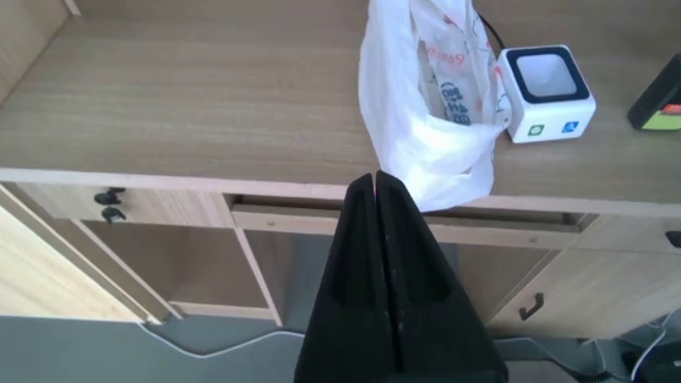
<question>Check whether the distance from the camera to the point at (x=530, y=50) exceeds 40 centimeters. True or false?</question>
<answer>True</answer>
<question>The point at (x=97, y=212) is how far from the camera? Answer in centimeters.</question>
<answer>57 centimeters from the camera.</answer>
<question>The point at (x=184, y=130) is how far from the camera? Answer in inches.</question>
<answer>Its depth is about 20 inches.</answer>
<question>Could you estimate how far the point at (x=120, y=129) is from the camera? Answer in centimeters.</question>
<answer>It's about 51 centimeters away.</answer>
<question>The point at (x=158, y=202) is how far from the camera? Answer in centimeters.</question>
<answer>About 54 centimeters from the camera.</answer>
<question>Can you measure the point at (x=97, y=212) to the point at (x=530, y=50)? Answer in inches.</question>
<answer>I'd say 25 inches.</answer>
